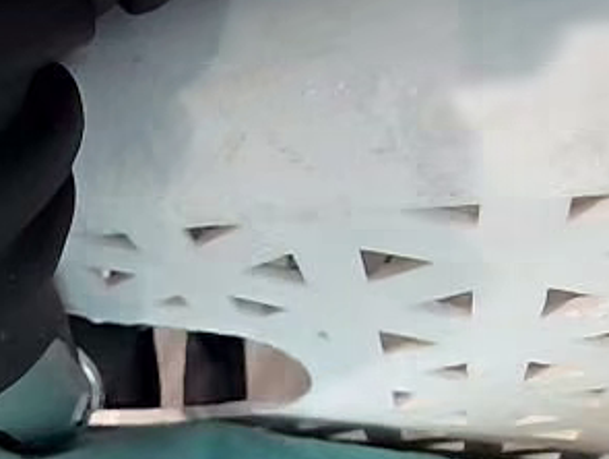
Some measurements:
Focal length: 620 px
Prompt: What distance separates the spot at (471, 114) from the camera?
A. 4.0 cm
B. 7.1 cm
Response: B

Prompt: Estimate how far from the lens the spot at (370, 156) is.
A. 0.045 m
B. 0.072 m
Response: B

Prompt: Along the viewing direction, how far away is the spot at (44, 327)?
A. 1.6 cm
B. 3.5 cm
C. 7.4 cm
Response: C

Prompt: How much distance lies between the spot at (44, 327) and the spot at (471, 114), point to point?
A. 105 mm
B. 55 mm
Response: B

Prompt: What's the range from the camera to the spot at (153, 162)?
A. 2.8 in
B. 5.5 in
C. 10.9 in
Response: A

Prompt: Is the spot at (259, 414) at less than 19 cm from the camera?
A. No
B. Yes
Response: B

